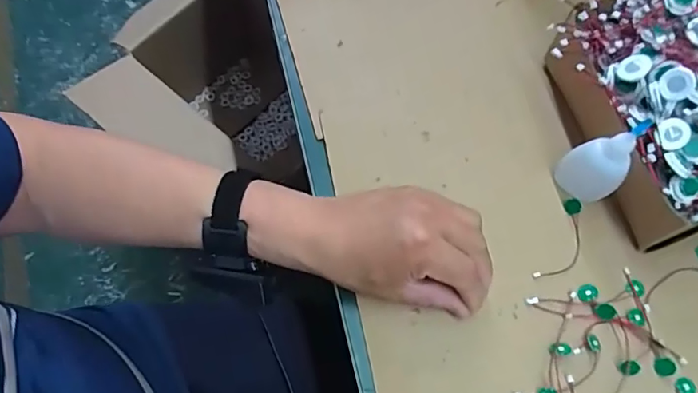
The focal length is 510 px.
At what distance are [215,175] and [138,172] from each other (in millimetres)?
58

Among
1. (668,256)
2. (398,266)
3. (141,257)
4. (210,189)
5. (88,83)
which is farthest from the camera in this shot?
(141,257)

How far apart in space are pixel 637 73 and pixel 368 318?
0.279 metres

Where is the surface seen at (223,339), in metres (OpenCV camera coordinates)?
(-0.140, 0.158, 0.543)

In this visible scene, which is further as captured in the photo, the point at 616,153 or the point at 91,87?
the point at 91,87

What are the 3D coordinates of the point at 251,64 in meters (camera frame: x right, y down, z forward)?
(-0.261, -0.348, 1.364)

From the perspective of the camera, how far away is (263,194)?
1.301 ft

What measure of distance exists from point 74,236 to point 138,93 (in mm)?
699

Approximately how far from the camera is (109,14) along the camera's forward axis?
1423mm

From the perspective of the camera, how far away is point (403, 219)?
14.12 inches

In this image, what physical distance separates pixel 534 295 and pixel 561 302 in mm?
21

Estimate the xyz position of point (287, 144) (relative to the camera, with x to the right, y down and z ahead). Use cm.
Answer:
(-15.4, -12.5, 125.9)

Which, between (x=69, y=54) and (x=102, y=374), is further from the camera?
(x=69, y=54)

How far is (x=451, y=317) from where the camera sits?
1.326 ft

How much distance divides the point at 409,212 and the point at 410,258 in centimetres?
3.3

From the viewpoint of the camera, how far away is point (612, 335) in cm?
40.1

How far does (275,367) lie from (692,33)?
0.484m

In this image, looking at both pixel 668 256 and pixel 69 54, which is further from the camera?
pixel 69 54

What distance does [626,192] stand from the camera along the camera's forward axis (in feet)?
1.356

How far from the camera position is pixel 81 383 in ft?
1.151

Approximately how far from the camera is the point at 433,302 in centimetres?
39.3

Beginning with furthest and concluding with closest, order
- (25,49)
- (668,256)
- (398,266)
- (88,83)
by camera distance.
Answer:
(25,49) → (88,83) → (668,256) → (398,266)

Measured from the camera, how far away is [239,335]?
547mm
